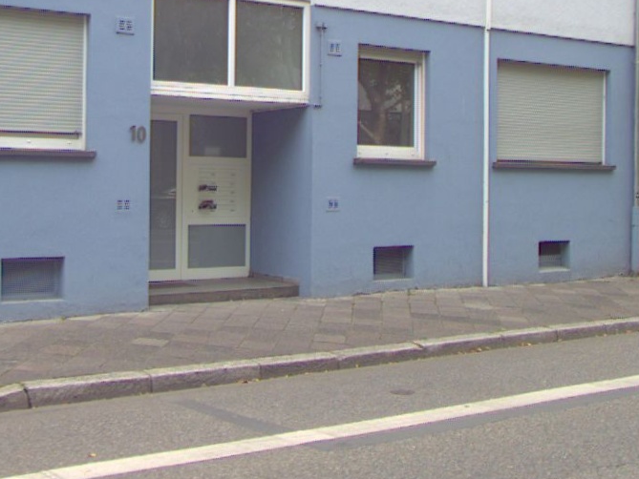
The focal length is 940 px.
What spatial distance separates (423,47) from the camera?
12475 millimetres

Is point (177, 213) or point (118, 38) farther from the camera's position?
point (177, 213)

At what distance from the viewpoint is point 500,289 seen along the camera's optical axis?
40.3 ft

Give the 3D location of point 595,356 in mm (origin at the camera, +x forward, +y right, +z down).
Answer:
(8902, 2328, 953)

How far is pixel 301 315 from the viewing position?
9698 millimetres

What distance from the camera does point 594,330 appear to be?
34.2 feet

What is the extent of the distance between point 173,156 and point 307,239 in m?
1.89

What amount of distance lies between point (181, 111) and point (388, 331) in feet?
12.9

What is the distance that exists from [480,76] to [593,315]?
364 centimetres

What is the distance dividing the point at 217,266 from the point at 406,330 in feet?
11.1

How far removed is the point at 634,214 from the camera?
51.1ft

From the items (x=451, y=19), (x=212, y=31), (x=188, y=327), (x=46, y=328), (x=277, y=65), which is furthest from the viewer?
(x=451, y=19)

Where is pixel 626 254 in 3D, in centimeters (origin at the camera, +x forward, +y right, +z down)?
(1534, 448, 17)

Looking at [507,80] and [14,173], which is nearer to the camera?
[14,173]

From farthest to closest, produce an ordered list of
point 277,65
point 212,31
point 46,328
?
point 277,65
point 212,31
point 46,328

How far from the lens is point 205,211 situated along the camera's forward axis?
11.8 m

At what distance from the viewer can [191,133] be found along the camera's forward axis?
11647mm

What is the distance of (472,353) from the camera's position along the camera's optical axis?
8.90 m

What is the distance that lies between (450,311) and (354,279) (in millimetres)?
1638

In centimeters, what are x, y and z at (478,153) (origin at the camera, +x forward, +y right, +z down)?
(1318, 206, -113)

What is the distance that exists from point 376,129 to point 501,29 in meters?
2.13

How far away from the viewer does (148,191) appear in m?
11.3

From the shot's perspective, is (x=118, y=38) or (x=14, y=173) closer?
(x=14, y=173)
